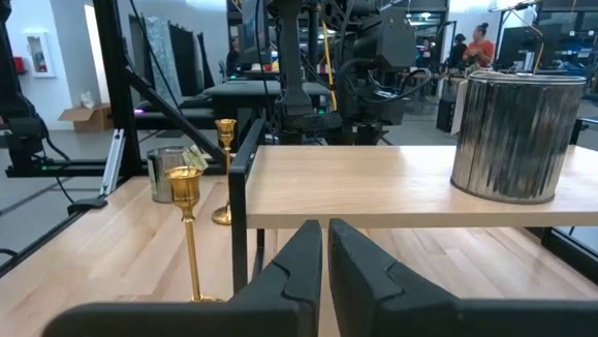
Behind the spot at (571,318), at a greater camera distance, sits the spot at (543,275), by 38 centimeters.
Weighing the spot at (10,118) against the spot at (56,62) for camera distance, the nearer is the spot at (10,118).
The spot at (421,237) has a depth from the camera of 50 centimeters.
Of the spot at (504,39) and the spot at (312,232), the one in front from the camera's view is the spot at (312,232).
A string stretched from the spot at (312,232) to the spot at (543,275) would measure 45 centimeters.
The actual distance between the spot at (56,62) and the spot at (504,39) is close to 413 centimeters.
